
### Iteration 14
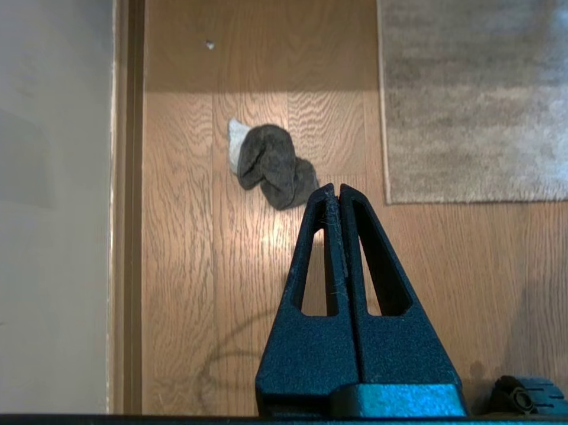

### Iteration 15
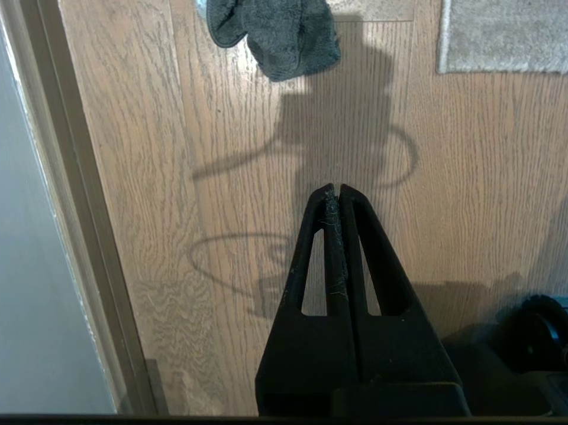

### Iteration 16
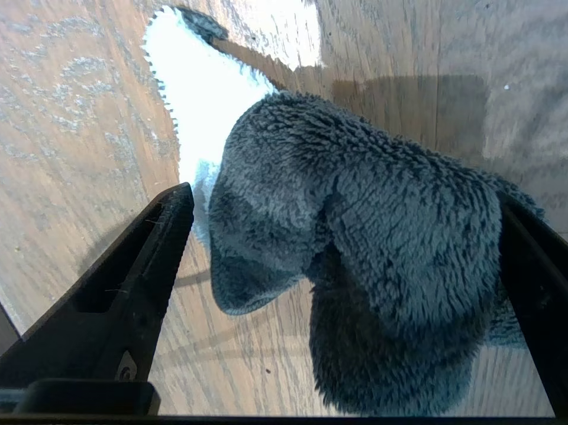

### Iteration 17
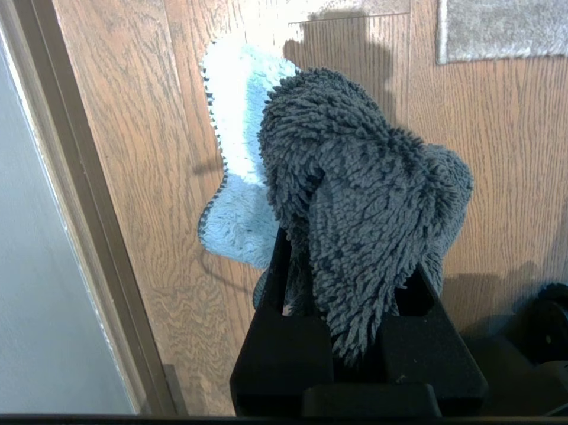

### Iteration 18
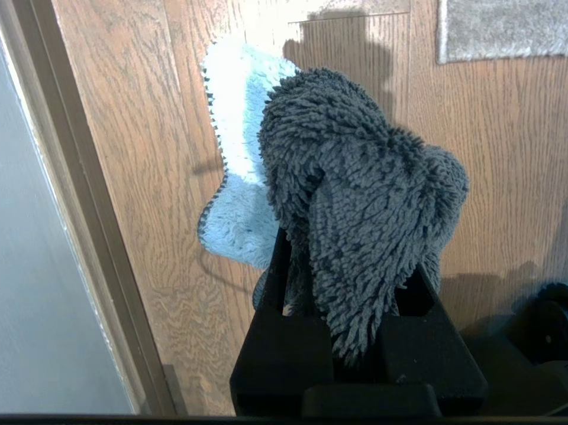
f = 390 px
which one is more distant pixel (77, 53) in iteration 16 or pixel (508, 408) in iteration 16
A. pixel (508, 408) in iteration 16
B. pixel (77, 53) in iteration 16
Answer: A. pixel (508, 408) in iteration 16
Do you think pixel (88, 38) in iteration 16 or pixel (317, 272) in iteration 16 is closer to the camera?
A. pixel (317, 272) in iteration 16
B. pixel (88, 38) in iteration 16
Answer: A. pixel (317, 272) in iteration 16
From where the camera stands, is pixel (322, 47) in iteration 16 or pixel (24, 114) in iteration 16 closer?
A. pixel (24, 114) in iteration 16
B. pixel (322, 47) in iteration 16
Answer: B. pixel (322, 47) in iteration 16
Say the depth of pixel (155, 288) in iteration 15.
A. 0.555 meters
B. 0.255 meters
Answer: A. 0.555 meters
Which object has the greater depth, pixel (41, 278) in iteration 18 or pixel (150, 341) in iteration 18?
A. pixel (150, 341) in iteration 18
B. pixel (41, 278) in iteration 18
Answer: A. pixel (150, 341) in iteration 18
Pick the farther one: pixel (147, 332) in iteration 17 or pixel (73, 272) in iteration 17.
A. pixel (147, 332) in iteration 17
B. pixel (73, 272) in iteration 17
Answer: A. pixel (147, 332) in iteration 17
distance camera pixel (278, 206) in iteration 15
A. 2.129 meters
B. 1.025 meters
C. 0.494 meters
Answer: C. 0.494 meters
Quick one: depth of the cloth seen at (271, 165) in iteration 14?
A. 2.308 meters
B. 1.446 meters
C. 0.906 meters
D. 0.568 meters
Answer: D. 0.568 meters
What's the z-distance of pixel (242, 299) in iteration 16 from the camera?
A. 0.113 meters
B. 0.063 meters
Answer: A. 0.113 meters
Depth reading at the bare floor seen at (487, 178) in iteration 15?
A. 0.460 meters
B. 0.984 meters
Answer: A. 0.460 meters
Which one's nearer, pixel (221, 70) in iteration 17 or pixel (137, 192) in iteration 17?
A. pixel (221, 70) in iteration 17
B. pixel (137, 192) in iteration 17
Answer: A. pixel (221, 70) in iteration 17
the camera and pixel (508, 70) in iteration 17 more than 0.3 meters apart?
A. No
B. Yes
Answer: B. Yes
